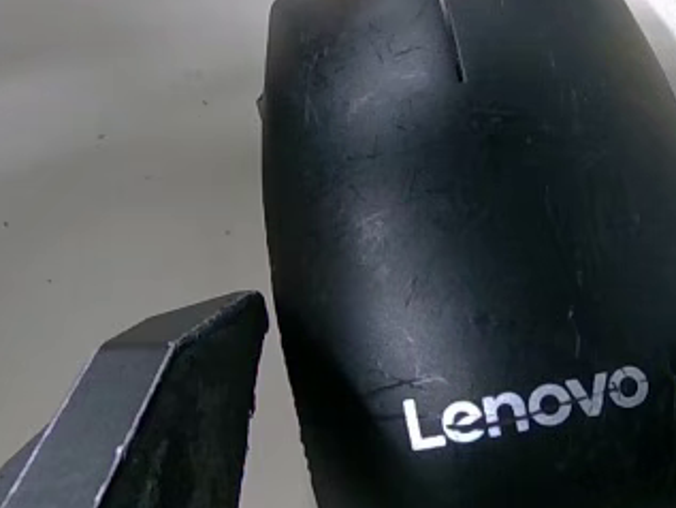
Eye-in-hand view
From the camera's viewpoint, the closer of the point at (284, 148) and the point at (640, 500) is the point at (640, 500).
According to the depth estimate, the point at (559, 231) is 3.9in from the camera.
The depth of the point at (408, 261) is 4.0in.
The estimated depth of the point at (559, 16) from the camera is 4.8in.
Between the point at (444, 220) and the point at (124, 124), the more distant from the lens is the point at (124, 124).
